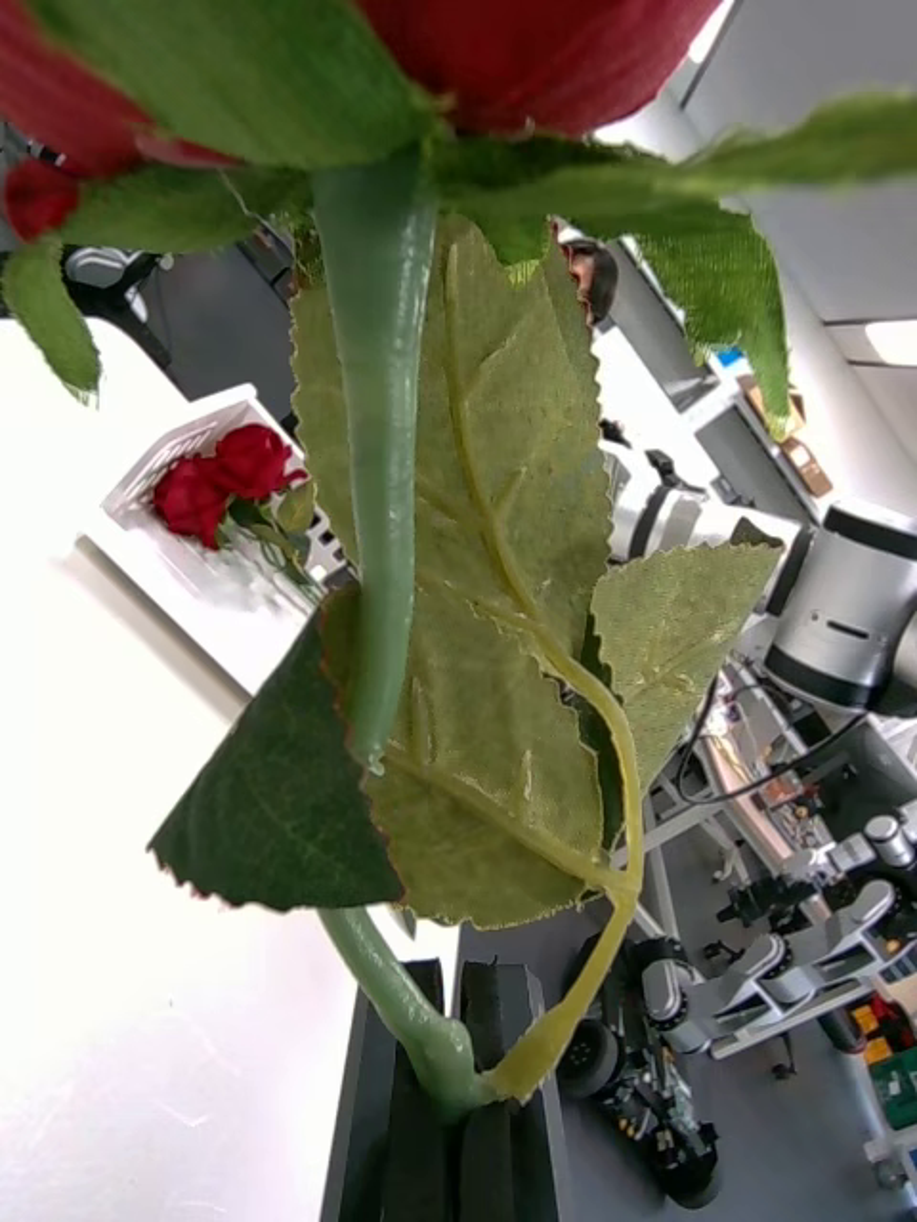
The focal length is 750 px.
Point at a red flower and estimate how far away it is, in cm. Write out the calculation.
Location: (190, 499)
Edges: (181, 535), (200, 457)
Size in the image = √((200 − 181)² + (535 − 457)²) = 80 px
Real size ≈ 7.7 cm
Depth = focal length × real size / size in the image = 750 × 7.7 / 80 = 72.2 cm
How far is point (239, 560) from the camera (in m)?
0.797
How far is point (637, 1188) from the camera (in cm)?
205.3
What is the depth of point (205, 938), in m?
0.488
